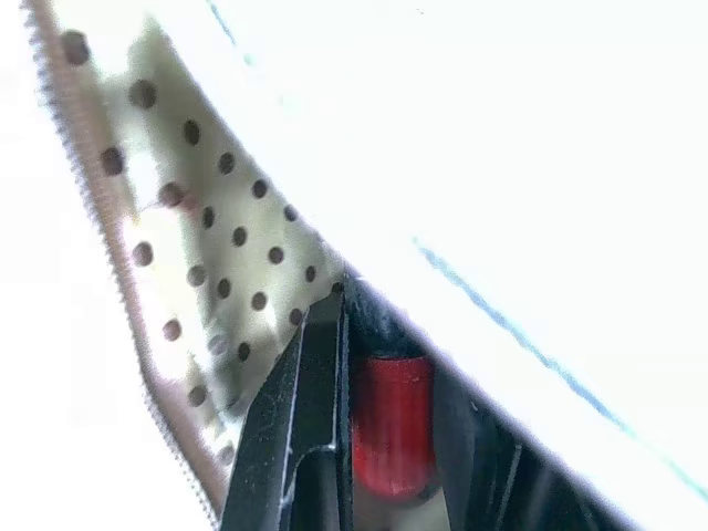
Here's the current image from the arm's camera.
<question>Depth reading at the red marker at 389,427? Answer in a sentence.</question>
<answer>It's about 0.081m away.</answer>
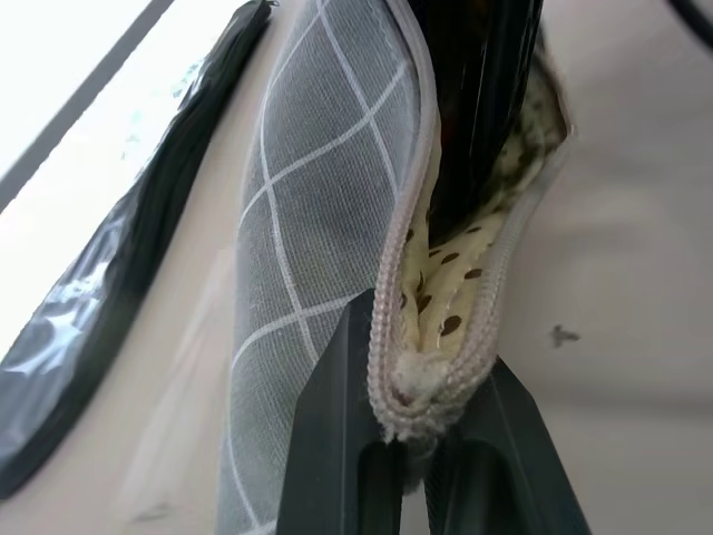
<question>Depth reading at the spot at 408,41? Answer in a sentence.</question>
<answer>It's about 0.097m away.</answer>
